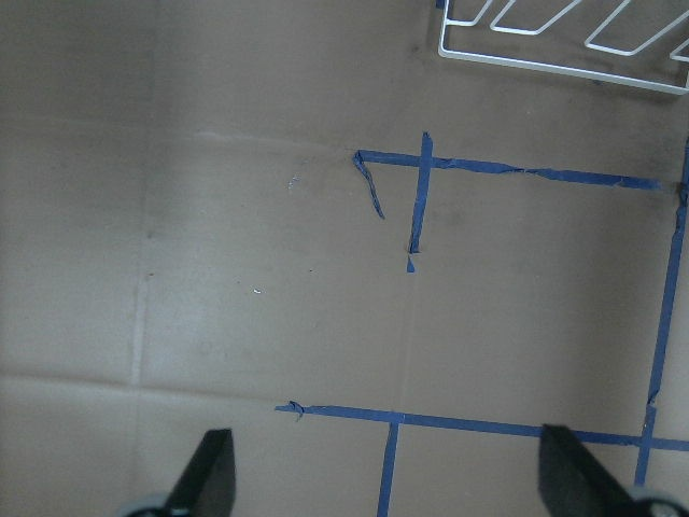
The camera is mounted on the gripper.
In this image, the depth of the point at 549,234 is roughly 45.9 cm.
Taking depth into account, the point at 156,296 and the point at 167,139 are 14.5 cm apart.
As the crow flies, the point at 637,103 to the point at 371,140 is 24.2 cm.
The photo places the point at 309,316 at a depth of 46.7 cm.
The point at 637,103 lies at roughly 44.9 cm from the camera.
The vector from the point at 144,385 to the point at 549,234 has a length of 40.3 cm.
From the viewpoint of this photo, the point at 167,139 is 45.5 cm away.
